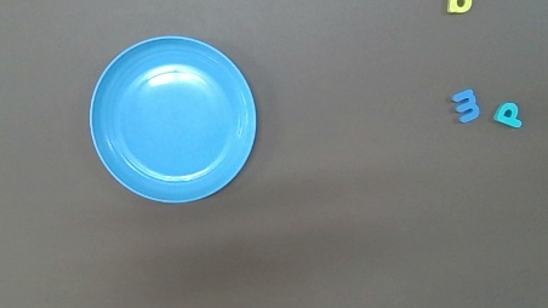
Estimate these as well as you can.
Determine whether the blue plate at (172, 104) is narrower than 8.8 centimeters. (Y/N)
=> N
